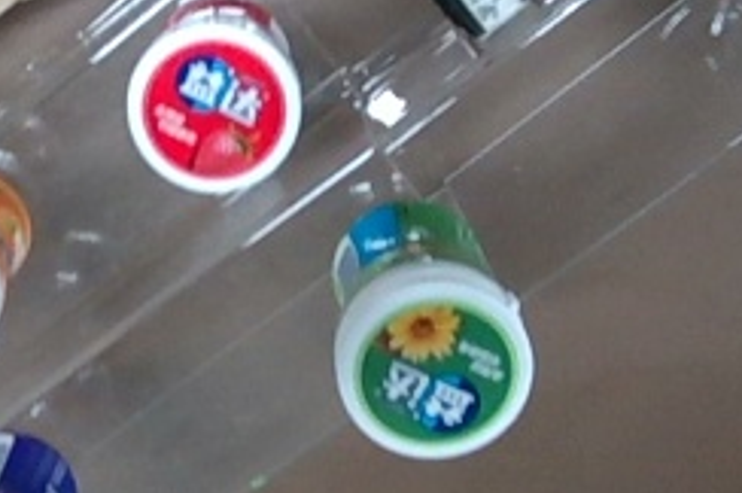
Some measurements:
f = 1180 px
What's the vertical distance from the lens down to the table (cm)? ~53.3 centimetres
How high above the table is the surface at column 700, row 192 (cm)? ~0.0 centimetres
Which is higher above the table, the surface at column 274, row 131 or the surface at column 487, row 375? the surface at column 487, row 375
